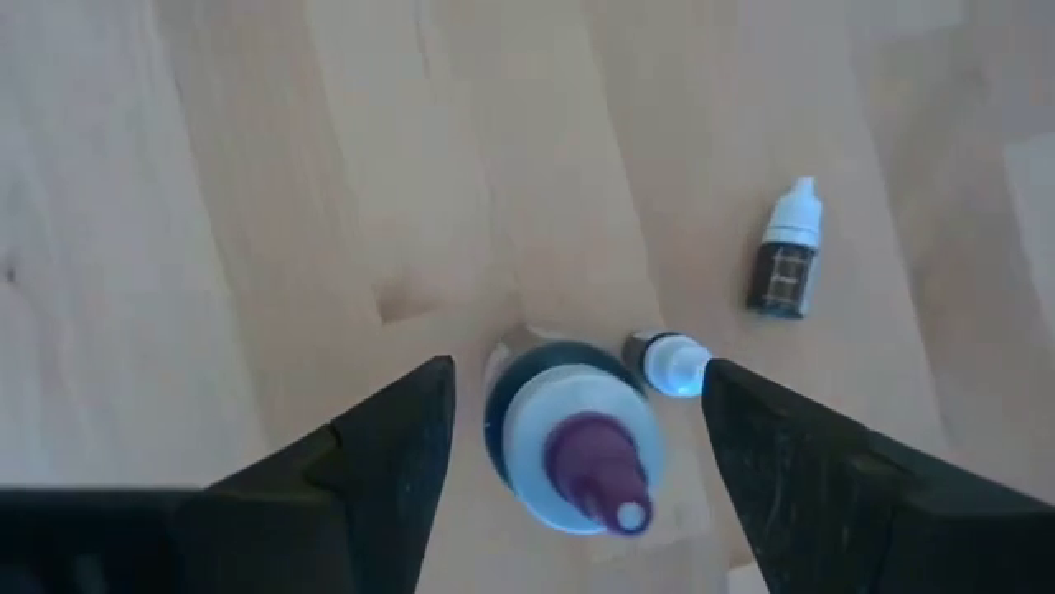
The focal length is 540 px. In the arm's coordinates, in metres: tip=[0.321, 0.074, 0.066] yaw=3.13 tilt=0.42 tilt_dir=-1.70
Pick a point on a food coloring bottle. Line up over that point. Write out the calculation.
Food coloring bottle: at (567, 438)
Spot straight below the gripper: (576, 385)
Gap right in the picture ~ -0.004 m
Gap up in the picture ~ -0.007 m
Picture right, in the arm's axes = (cos(yaw), sin(yaw)) = (cos(3.13), sin(3.13)) = (-1.000, 0.012)
Picture up, in the arm's axes = (-sin(yaw), cos(yaw)) = (-0.012, -1.000)
Move = gap right * picture right + gap up * picture up = -0.004 * (-1.000, 0.012) + (-0.007) * (-0.012, -1.000) = (0.004, 0.007) m
Target = tip + move = (0.321, 0.074) + (0.004, 0.007) = (0.325, 0.081) m
Length of the move = sqrt(0.004**2 + 0.007**2) = 0.008 m
Lined up already (within 0.02 m)? 0.008 < 0.02, so yes
